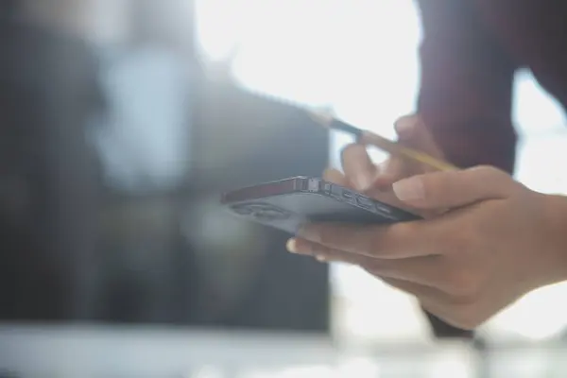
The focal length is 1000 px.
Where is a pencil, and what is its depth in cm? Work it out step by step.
Pixel: (381, 142)
Opposite edges: (311, 113), (456, 168)
Apparent size = sqrt((456 - 311)^2 + (168 - 113)^2) = 155 px
Actual size: about 10.0 cm
Distance = focal length * actual size / apparent size = 1000 * 10.0 / 155 = 64.5 cm
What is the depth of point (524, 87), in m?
0.678
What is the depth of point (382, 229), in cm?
56.6
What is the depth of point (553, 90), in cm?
66.2
